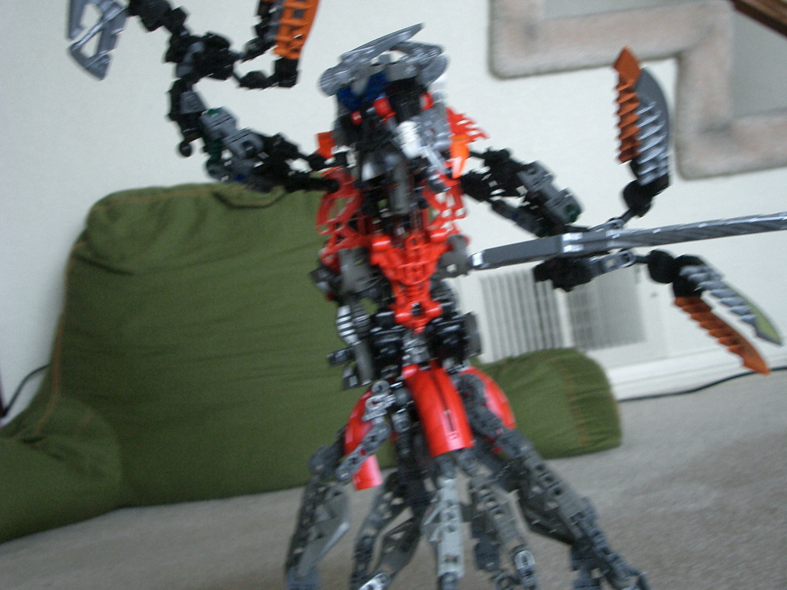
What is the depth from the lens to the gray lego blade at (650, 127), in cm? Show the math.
Edge pixels: (644, 68), (641, 186)
Physical span across the view ≈ 6.1 cm
Apparent span = √((644 − 641)² + (186 − 68)²) = 118 px
Focal length ≈ 1110 px
Distance = focal length × physical span / apparent span = 1110 × 6.1 / 118 = 57.4 cm
